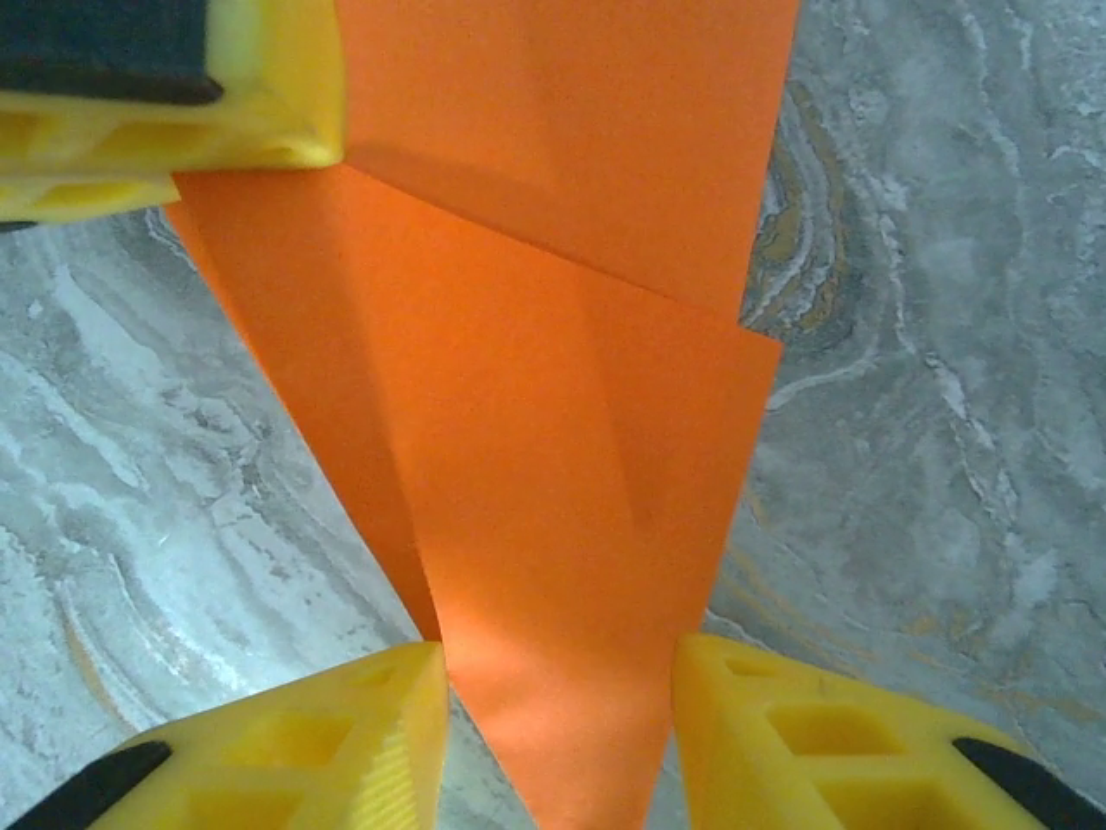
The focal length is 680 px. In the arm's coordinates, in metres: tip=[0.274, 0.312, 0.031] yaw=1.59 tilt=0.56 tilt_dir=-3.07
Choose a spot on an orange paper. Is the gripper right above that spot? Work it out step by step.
Orange paper: pixel (527, 424)
Where the gripper would land: (564, 653)
Gap right in the picture: about -0.005 m
Gap up in the picture: about 0.035 m
Picture right, in the arm's axes = (cos(yaw), sin(yaw)) = (cos(1.59), sin(1.59)) = (-0.019, 1.000)
Picture up, in the arm's axes = (-sin(yaw), cos(yaw)) = (-1.000, -0.019)
Move = gap right * picture right + gap up * picture up = -0.005 * (-0.019, 1.000) + 0.035 * (-1.000, -0.019) = (-0.035, -0.006) m
Goal = tip + move = (0.274, 0.312) + (-0.035, -0.006) = (0.239, 0.306) m
Distance to move = sqrt((-0.035)^2 + (-0.006)^2) = 0.036 m
Lined up (within 0.02 m)? 0.036 >= 0.02, so no
